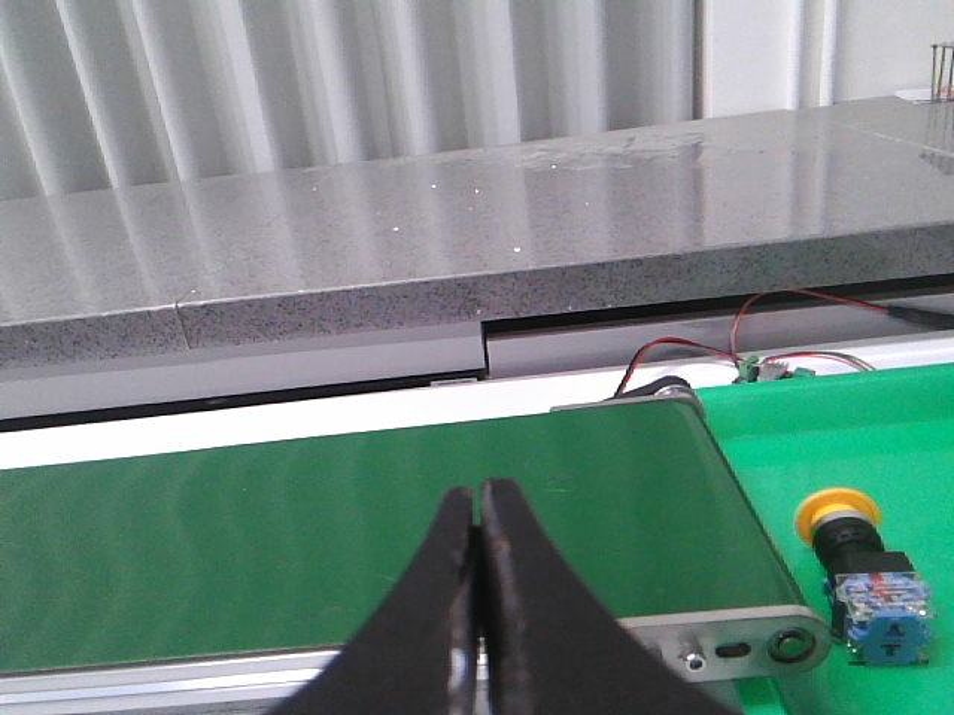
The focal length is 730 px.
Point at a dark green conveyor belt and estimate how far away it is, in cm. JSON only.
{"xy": [358, 536], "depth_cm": 32.4}
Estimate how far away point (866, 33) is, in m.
1.024
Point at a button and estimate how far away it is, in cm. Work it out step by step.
Location: (869, 574)
Opposite edges: (836, 488), (899, 664)
Size in pixels = √((899 - 836)² + (664 - 488)²) = 187 px
True size ≈ 8.2 cm
Distance = focal length · true size / size in pixels = 730 · 8.2 / 187 = 32.0 cm
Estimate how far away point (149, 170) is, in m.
1.049
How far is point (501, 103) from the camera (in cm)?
100.7
